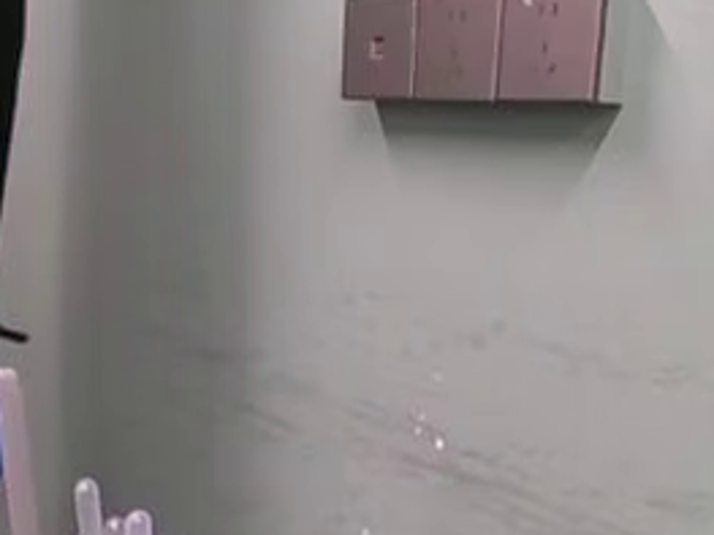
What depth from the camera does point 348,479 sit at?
1.010m

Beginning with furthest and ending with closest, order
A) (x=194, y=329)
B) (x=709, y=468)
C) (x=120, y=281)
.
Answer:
(x=120, y=281) → (x=194, y=329) → (x=709, y=468)

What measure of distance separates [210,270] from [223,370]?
11.0 cm

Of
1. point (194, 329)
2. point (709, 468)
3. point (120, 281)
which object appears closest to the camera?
point (709, 468)

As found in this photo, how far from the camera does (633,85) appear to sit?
780 millimetres

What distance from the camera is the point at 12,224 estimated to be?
151.0 centimetres

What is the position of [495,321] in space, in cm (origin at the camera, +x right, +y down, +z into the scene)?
(11.1, 4.6, 87.6)

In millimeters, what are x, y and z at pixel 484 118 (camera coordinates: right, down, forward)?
(101, -118, 878)

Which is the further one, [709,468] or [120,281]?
[120,281]

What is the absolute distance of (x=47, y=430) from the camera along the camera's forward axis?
1.455 m

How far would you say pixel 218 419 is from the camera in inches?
45.69

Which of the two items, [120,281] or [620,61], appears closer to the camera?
[620,61]

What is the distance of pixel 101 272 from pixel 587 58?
758 mm

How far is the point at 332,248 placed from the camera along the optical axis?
1016mm

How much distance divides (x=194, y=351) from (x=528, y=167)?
495 mm

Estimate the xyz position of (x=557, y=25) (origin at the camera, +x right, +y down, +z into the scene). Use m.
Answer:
(0.140, -0.168, 0.779)

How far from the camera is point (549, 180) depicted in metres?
0.835

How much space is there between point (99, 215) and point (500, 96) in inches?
26.39

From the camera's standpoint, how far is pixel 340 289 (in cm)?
101.1

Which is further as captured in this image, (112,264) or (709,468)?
(112,264)

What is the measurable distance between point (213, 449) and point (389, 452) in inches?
11.02

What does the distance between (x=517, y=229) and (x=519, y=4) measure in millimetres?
170

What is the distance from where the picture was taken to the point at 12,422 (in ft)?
2.416
